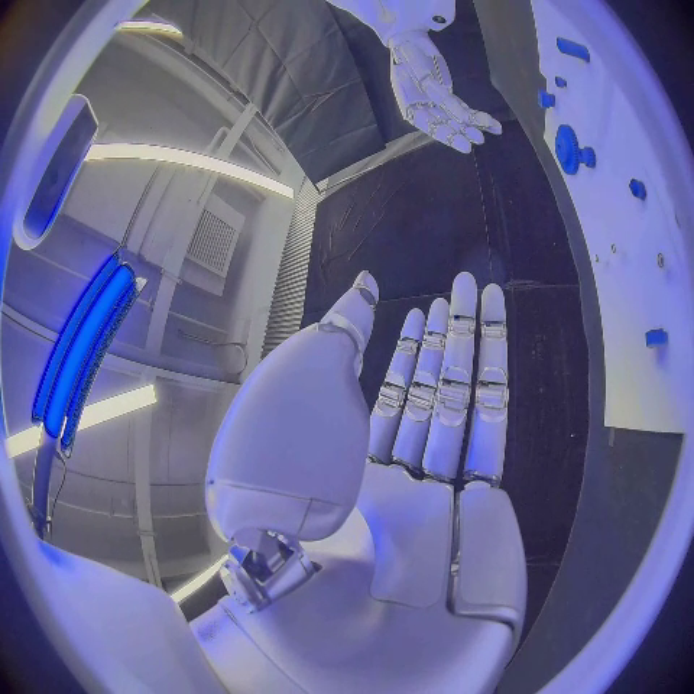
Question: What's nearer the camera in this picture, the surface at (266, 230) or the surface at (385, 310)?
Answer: the surface at (385, 310)

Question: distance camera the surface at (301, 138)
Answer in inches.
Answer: 38.4 in

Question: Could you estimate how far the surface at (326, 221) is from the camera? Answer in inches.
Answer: 46.8 in

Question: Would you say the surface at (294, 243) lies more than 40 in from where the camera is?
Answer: yes

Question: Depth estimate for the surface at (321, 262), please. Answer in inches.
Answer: 45.2 in

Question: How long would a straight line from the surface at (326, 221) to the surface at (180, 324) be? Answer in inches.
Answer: 71.4 in

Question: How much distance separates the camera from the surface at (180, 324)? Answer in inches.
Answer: 65.7 in

